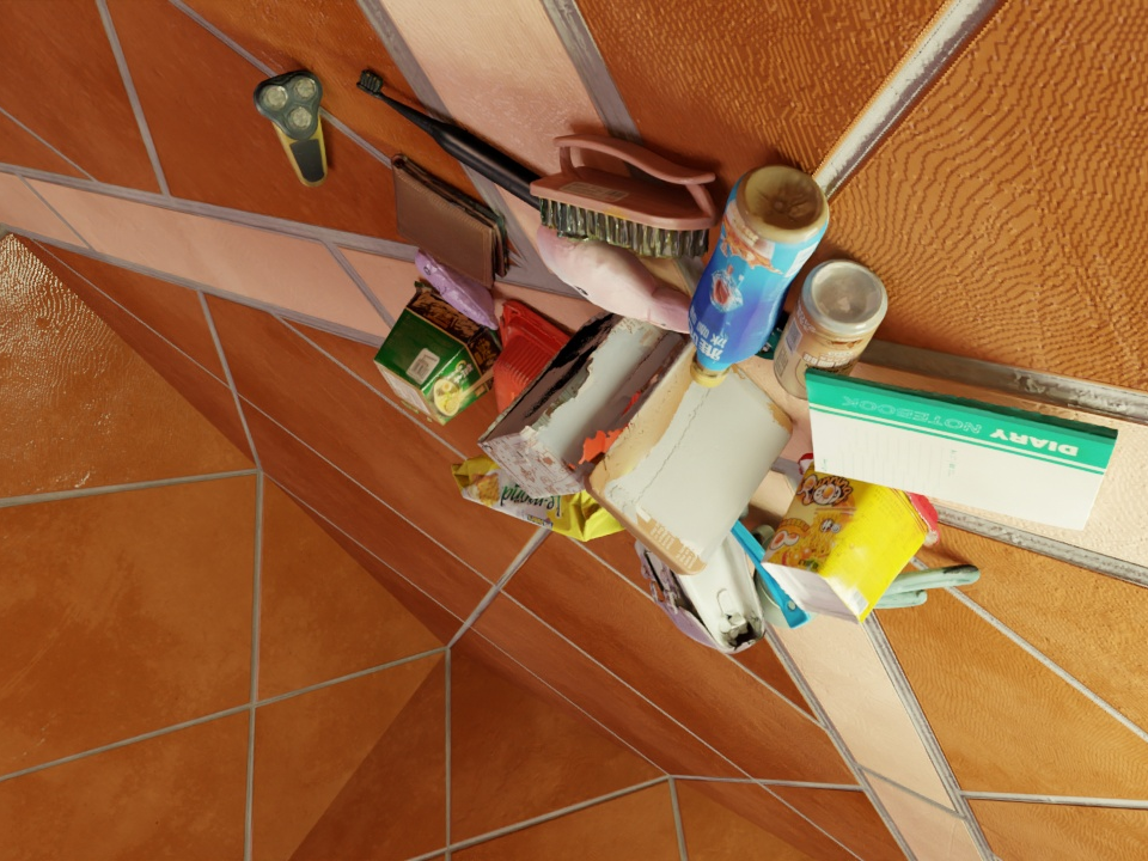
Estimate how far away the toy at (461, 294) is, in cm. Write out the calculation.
Endpoints: (415, 265), (495, 313)
Physical size ≈ 9.6 cm
Size in pixels = √((495 − 415)² + (313 − 265)²) = 93 px
Focal length ≈ 1100 px
Distance from the camera = focal length × physical size / size in pixels = 1100 × 9.6 / 93 = 113.5 cm
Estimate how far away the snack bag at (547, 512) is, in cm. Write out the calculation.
Endpoints: (451, 468), (623, 530)
Physical size ≈ 21.0 cm
Size in pixels = √((623 − 451)² + (530 − 468)²) = 183 px
Distance from the camera = focal length × physical size / size in pixels = 1100 × 21.0 / 183 = 126.2 cm
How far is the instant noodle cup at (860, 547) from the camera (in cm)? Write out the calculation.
Endpoints: (797, 486), (935, 541)
Physical size ≈ 12.9 cm
Size in pixels = √((935 − 797)² + (541 − 486)²) = 149 px
Distance from the camera = focal length × physical size / size in pixels = 1100 × 12.9 / 149 = 95.2 cm
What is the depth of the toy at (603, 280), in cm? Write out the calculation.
Endpoints: (538, 252), (690, 300)
Physical size ≈ 12.9 cm
Size in pixels = √((690 − 538)² + (300 − 252)²) = 159 px
Distance from the camera = focal length × physical size / size in pixels = 1100 × 12.9 / 159 = 89.2 cm
